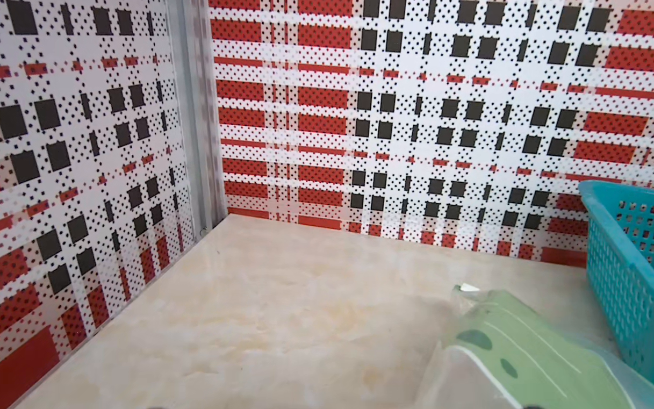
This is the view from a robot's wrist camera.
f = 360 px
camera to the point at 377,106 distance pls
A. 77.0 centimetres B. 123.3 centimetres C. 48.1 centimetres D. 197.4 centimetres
C.
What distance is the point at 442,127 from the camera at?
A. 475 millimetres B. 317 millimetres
A.
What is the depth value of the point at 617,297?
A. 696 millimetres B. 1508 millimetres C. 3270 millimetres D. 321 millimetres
D.
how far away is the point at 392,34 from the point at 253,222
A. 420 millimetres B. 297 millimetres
B.
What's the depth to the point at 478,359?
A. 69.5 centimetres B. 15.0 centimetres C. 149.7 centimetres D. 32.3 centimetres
B.
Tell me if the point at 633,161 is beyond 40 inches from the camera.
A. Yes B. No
B.
